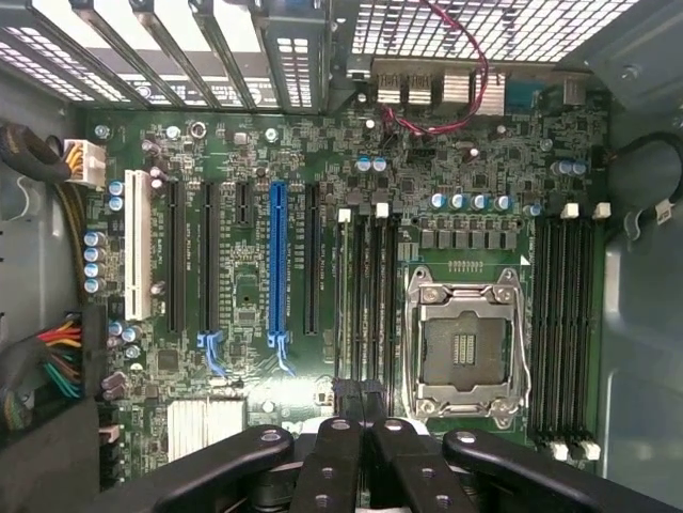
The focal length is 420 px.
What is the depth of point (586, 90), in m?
0.263
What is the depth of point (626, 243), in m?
0.256
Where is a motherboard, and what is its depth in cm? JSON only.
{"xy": [283, 261], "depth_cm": 25.2}
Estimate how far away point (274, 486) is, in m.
0.094
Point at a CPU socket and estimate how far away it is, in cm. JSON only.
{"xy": [465, 369], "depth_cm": 26.5}
